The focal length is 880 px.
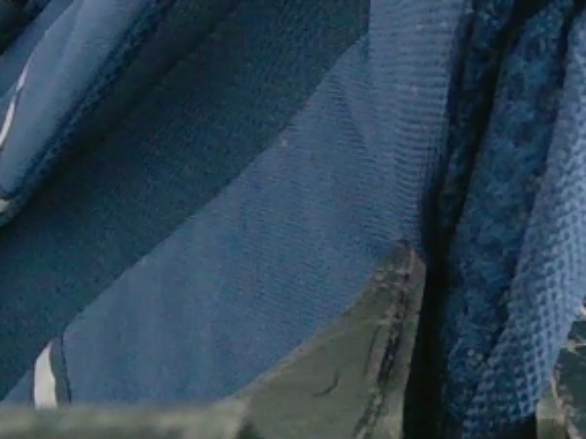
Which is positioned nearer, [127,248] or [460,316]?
[460,316]

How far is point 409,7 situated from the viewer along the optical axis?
0.107 m

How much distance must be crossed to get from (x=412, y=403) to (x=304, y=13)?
108 mm

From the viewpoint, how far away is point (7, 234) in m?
0.327

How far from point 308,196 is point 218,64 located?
2.01 inches

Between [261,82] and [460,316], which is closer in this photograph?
[460,316]

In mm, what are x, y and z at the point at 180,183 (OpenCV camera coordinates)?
(-26, -9, 226)

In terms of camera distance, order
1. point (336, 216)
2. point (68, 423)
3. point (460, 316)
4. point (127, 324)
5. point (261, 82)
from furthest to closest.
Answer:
point (127, 324), point (261, 82), point (336, 216), point (460, 316), point (68, 423)

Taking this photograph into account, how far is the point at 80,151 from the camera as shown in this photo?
26.6 centimetres

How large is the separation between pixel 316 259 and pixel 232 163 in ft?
0.153

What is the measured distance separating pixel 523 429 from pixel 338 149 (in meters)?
0.088

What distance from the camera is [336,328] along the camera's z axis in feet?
0.343

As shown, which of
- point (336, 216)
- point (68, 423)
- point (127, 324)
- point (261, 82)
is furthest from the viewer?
point (127, 324)

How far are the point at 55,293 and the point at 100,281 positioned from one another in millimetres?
34

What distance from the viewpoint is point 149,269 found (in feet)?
0.775

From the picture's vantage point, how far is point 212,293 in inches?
8.01

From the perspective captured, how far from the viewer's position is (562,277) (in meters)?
0.089

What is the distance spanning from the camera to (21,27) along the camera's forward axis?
410 mm

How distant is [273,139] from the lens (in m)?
0.194

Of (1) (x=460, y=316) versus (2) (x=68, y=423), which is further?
(1) (x=460, y=316)

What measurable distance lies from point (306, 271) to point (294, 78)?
0.143 ft

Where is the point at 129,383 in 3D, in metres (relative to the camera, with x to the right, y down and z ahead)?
(-0.039, 0.041, 0.237)

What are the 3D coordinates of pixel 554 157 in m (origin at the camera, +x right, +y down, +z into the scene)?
(0.028, -0.007, 0.090)
